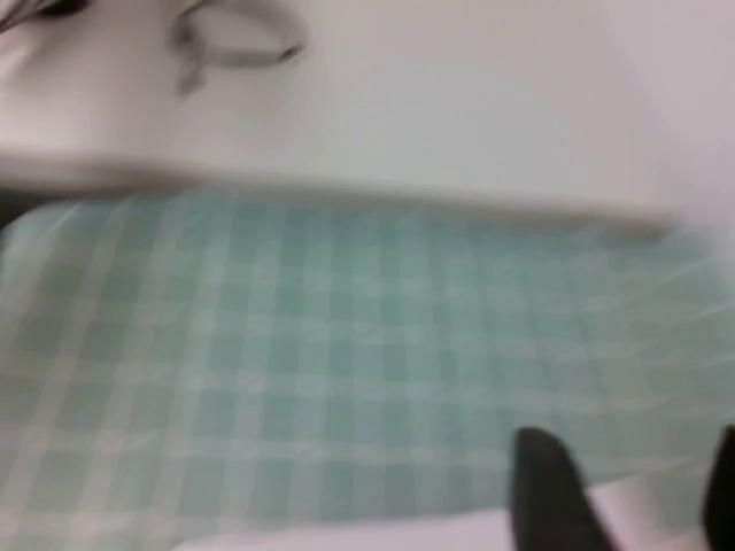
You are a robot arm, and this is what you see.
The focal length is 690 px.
- Give me the range from the camera to the point at [211, 470].
- Somewhere near 315 mm.
- Give me the range from the camera to the point at [161, 121].
- Somewhere near 442 mm.
- Give me the range from the camera to the point at [353, 24].
- Somewhere near 572 mm.
- Give me the range from the camera to the point at [303, 124].
- Somewhere near 468 mm.
- Give me the range from the camera to the point at [471, 349].
- Somewhere near 394 mm.
